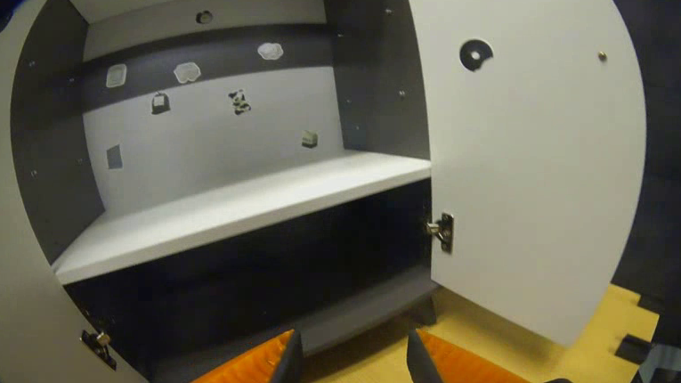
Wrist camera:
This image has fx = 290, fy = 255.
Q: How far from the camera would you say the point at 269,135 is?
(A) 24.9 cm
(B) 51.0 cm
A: (B) 51.0 cm
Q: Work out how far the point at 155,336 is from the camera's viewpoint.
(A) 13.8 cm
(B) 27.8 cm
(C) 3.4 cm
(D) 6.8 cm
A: (B) 27.8 cm
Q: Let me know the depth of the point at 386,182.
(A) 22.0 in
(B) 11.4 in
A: (B) 11.4 in
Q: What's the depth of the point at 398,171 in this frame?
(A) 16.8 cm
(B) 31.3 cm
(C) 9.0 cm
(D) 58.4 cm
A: (B) 31.3 cm
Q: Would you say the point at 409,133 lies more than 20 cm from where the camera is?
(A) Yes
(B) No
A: (A) Yes
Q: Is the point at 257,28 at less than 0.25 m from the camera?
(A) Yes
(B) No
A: (B) No
